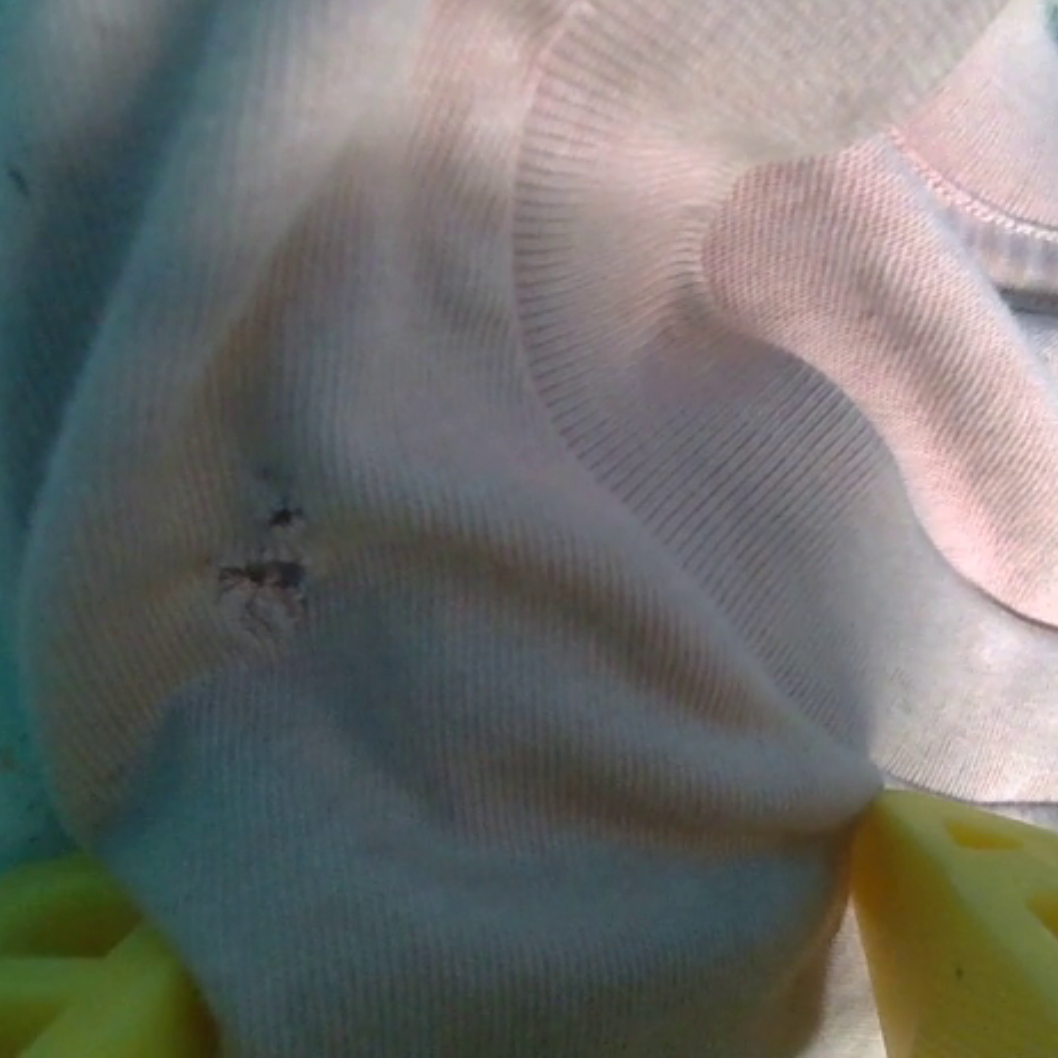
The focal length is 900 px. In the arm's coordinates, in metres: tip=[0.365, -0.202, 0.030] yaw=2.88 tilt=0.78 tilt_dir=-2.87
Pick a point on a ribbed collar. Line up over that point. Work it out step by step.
Ribbed collar: pixel (642, 303)
Spot straight below the gripper: (595, 834)
Error right in the image ≈ 0.008 m
Error up in the image ≈ 0.055 m
Image right, in the arm's axes = (cos(yaw), sin(yaw)) = (cos(2.88), sin(2.88)) = (-0.966, 0.259)
Image up, in the arm's axes = (-sin(yaw), cos(yaw)) = (-0.259, -0.966)
Move = error right × image right + error up × image up = 0.008 × (-0.966, 0.259) + 0.055 × (-0.259, -0.966) = (-0.022, -0.051) m
New position = tip + move = (0.365, -0.202) + (-0.022, -0.051) = (0.343, -0.253) m
Distance to move = √((-0.022)² + (-0.051)²) = 0.056 m
Already lined up (within 0.02 m)? 0.056 ≥ 0.02, so no
